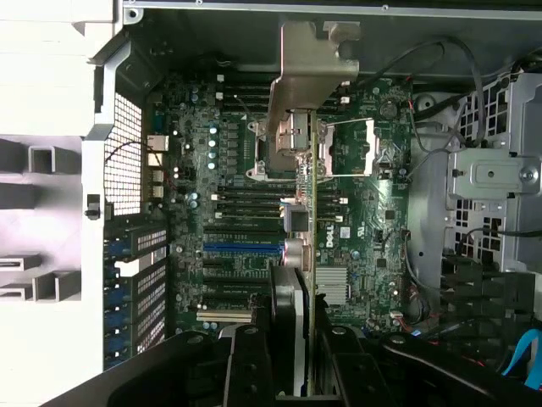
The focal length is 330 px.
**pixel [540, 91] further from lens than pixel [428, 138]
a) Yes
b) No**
b

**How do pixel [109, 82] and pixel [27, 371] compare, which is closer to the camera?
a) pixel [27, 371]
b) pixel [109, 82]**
b

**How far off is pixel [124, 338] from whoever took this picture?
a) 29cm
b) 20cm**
a

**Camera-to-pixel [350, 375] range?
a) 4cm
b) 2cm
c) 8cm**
c

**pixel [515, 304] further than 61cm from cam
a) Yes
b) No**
b

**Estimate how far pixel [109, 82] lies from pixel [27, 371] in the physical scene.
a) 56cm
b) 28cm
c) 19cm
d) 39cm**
d

